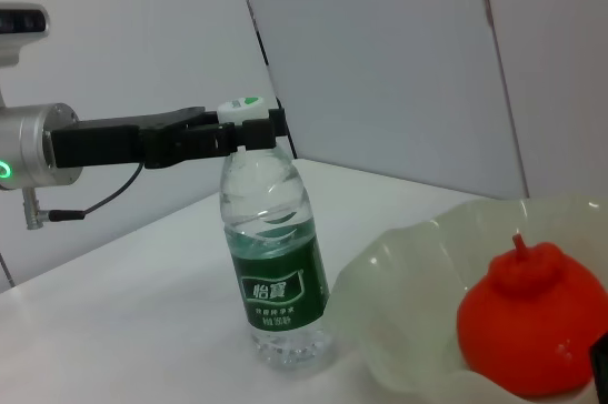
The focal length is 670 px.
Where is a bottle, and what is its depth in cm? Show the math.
Position in the image: (266, 209)
Opposite edges: (253, 151), (299, 367)
Size in pixels = sqrt((299 - 253)**2 + (367 - 151)**2) = 221 px
True size ~ 15.4 cm
Depth = focal length * true size / size in pixels = 670 * 15.4 / 221 = 46.7 cm
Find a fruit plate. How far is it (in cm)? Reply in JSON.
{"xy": [397, 295], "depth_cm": 46.5}
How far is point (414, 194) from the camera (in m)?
0.701
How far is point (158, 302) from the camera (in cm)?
63.6
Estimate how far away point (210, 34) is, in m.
0.872
